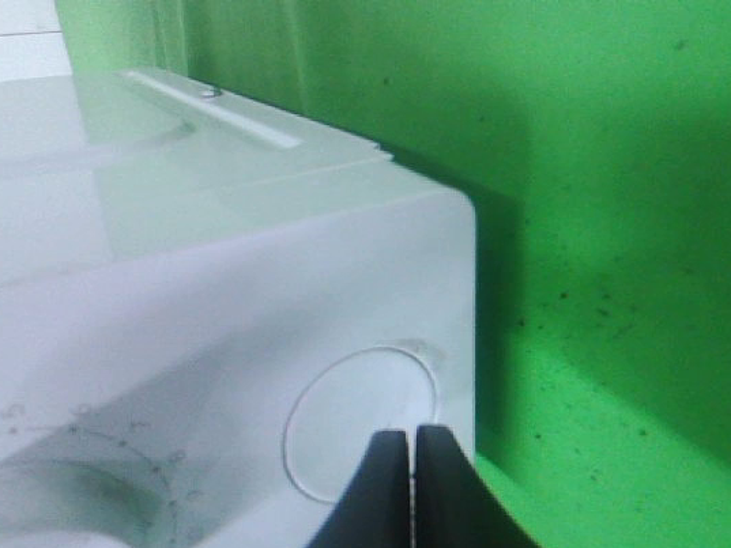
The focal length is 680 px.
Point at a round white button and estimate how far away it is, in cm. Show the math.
Pixel: (355, 409)
Edges: (286, 471), (421, 361)
Span in pixels = sqrt((421 - 286)**2 + (471 - 361)**2) = 174 px
Real span ~ 3.3 cm
Depth = focal length * real span / span in pixels = 680 * 3.3 / 174 = 12.9 cm
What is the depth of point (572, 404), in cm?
14.9
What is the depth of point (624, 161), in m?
0.122
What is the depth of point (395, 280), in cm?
12.5
